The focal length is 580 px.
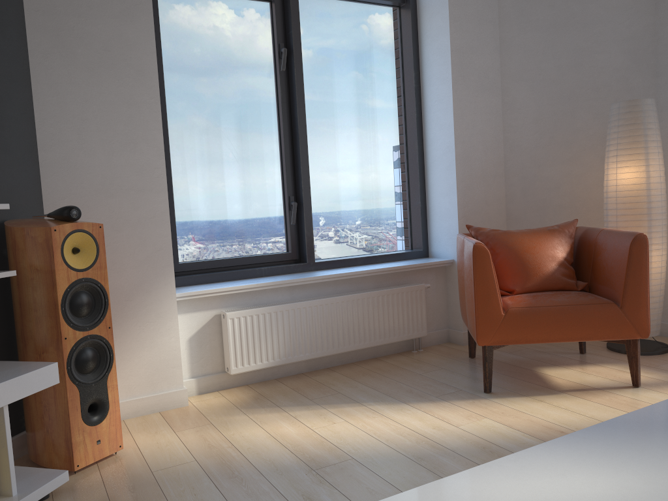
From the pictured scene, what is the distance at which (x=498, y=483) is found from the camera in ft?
3.80

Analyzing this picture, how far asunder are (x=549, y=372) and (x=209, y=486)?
206 centimetres

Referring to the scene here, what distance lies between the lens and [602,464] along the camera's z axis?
1208 millimetres

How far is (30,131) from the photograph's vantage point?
2.70 meters

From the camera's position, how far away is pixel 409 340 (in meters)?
3.98

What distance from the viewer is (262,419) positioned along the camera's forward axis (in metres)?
2.83

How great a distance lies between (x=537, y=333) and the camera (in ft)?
9.63

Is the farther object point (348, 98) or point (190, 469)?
point (348, 98)

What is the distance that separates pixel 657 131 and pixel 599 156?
1.72 feet

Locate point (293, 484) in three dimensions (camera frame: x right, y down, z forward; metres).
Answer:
(-0.15, 0.87, 2.15)

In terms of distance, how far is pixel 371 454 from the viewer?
2.36 m

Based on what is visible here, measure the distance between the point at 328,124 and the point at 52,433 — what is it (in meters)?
2.56

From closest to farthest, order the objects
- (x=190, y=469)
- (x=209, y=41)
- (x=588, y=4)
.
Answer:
1. (x=190, y=469)
2. (x=209, y=41)
3. (x=588, y=4)

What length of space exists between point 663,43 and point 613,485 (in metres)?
3.60

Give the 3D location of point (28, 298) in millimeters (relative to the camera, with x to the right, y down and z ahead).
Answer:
(-1225, 192, 2318)

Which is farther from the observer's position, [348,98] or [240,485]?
[348,98]

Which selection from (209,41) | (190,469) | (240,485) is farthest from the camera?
(209,41)

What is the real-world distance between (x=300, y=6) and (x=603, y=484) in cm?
351

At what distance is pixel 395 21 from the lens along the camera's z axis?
4.23m

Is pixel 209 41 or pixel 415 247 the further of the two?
pixel 415 247

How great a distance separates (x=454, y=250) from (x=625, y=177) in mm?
1159

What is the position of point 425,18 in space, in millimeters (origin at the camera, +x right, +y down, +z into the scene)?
(647, -1638, 4086)

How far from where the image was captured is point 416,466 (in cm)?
223
